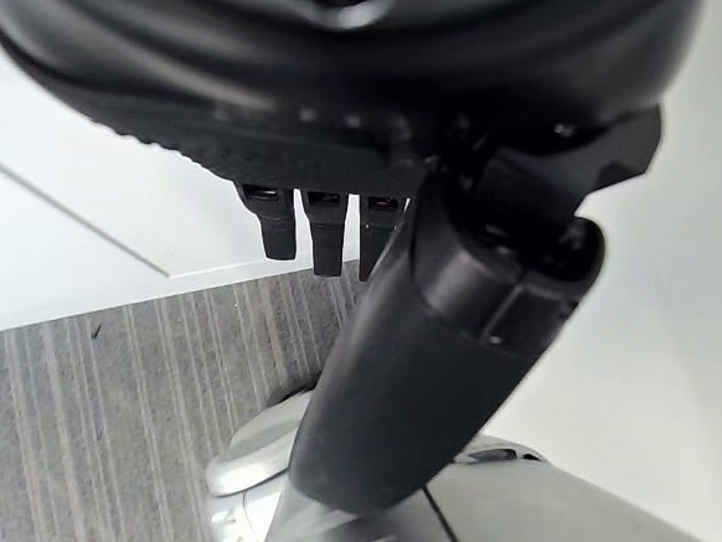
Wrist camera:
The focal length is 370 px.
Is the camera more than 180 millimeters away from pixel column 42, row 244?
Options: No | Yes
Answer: Yes
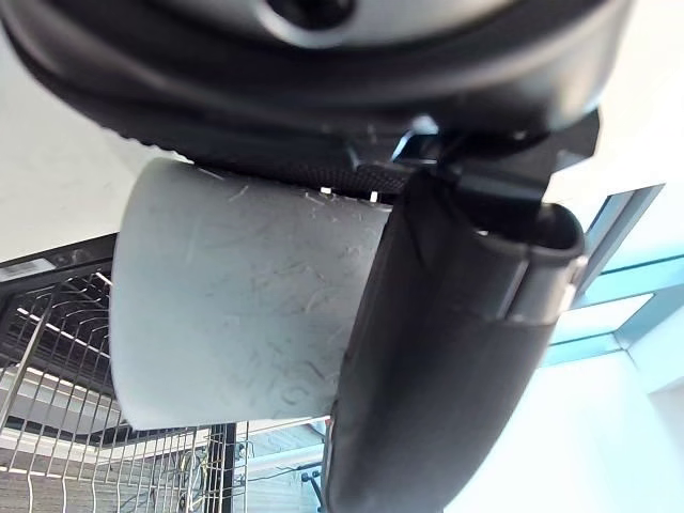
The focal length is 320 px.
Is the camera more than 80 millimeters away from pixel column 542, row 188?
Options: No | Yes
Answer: No
